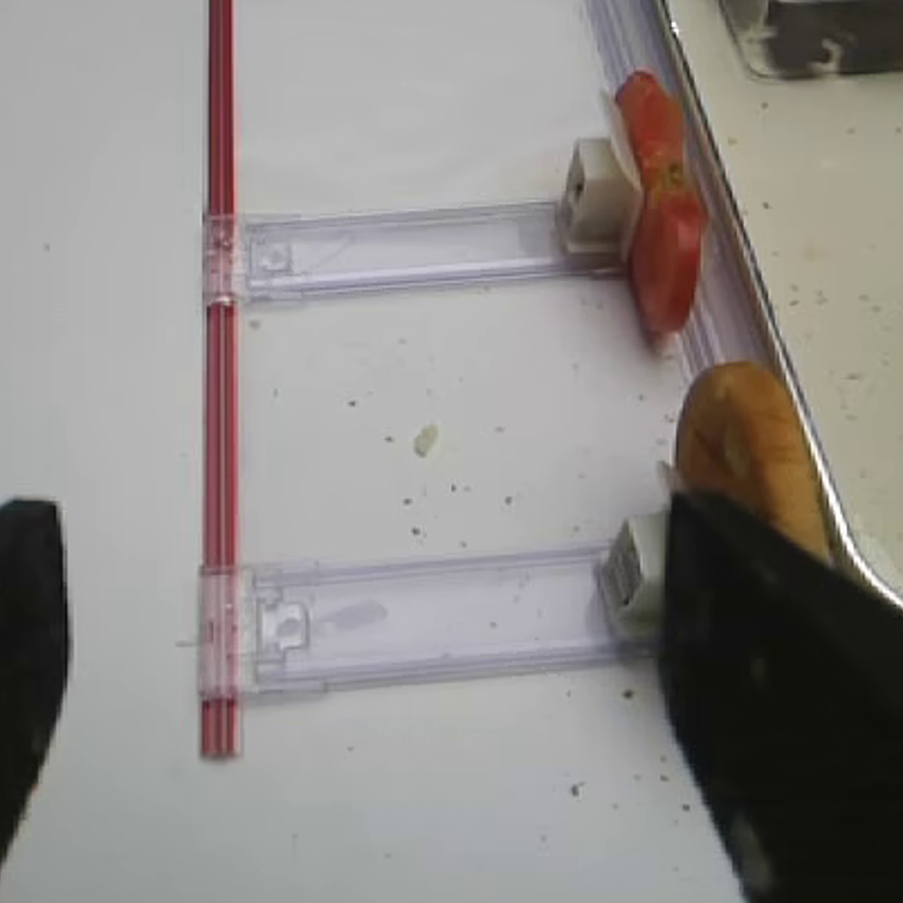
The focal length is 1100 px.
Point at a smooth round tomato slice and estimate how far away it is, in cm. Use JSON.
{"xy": [666, 245], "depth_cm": 35.2}
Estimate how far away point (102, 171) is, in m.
0.44
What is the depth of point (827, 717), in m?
0.08
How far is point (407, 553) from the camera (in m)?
0.35
